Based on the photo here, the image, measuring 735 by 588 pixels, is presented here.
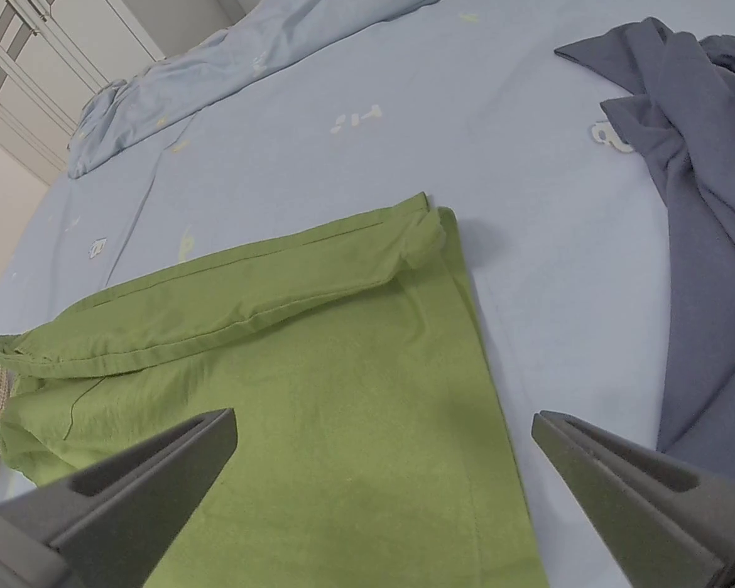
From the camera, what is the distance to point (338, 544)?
0.137 meters

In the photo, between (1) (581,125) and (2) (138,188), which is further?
(2) (138,188)

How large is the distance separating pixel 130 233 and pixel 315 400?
1.161 feet

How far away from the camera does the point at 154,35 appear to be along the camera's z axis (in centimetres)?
78.5

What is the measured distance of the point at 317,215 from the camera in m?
0.236

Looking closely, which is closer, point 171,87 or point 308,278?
point 308,278

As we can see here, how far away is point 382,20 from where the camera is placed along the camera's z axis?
0.378 metres

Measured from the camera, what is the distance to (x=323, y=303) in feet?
0.622

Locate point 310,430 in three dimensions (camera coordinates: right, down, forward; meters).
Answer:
(-0.031, 0.073, 0.168)

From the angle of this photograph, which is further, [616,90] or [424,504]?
[616,90]

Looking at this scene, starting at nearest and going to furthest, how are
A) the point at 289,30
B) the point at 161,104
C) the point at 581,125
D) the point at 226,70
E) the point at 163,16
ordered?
the point at 581,125
the point at 289,30
the point at 226,70
the point at 161,104
the point at 163,16

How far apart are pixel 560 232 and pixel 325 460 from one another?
0.176 meters

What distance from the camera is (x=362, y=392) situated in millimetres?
167

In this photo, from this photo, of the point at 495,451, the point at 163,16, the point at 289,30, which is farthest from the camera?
the point at 163,16

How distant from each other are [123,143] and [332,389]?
0.729 metres

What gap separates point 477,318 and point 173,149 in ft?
1.645

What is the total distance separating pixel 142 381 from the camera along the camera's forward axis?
207mm

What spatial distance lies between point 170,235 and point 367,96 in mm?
250

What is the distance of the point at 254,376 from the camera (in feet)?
0.635

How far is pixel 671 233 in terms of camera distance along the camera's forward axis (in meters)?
0.131

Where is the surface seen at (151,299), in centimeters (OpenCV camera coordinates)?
(-18.7, 0.8, 25.3)

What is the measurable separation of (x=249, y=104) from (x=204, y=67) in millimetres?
213

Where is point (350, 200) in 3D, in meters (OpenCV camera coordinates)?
(-0.013, -0.068, 0.231)
